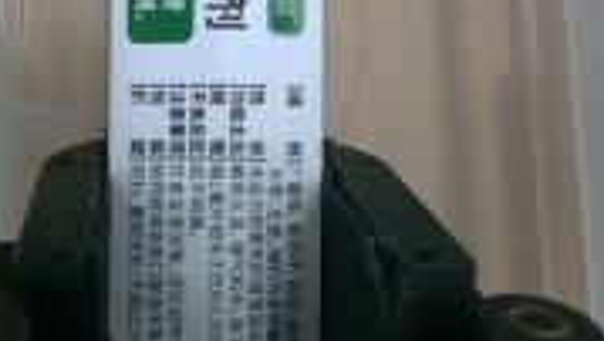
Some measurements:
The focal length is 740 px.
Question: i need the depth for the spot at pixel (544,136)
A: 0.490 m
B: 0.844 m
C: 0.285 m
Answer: C

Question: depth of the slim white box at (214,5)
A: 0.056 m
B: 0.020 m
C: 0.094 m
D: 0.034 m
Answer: C

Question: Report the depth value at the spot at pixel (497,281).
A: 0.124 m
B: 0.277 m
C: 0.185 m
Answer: B

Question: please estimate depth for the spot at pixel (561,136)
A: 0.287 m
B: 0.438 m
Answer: A

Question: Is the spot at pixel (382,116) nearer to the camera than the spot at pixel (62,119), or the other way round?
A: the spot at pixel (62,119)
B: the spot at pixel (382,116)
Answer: A

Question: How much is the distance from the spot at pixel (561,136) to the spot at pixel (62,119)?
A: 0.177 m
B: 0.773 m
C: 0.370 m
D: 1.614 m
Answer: A

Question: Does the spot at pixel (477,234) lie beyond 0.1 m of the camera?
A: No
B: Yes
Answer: B

